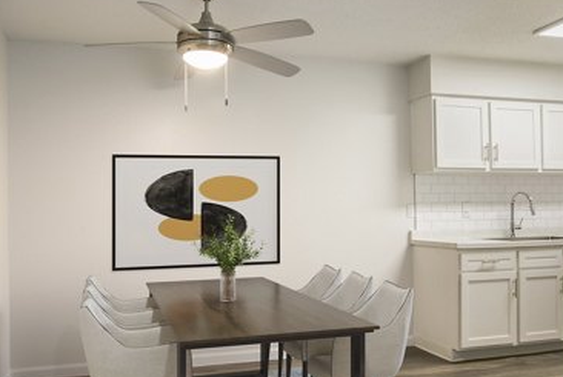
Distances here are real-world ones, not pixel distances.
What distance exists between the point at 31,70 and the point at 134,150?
97cm

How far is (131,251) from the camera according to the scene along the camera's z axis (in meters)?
4.20

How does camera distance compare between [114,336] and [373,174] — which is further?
[373,174]

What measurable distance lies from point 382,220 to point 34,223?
2.96m

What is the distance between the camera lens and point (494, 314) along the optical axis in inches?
177

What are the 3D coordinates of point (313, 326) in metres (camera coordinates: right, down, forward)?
(0.14, 0.61, 2.35)

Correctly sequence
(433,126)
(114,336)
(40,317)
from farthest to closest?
(433,126), (40,317), (114,336)

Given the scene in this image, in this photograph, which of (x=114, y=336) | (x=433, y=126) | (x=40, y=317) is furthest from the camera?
(x=433, y=126)

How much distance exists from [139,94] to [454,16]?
2.41 m

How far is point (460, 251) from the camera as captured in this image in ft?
14.5

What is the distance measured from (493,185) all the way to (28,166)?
420 centimetres

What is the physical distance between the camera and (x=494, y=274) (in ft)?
14.8

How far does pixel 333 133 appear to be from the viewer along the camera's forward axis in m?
4.81

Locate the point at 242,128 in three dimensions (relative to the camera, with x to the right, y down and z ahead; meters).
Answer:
(-0.34, -0.50, 4.53)

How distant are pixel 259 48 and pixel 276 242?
1.61m

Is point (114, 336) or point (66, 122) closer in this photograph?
point (114, 336)

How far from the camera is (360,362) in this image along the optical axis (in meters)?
2.45

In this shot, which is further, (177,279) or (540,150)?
(540,150)

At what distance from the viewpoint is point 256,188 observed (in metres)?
4.54

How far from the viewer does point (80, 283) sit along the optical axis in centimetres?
410

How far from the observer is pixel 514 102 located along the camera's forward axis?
5022 mm

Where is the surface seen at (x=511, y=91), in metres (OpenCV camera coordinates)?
(2.07, -0.87, 5.00)

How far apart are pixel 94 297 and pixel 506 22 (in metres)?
3.33
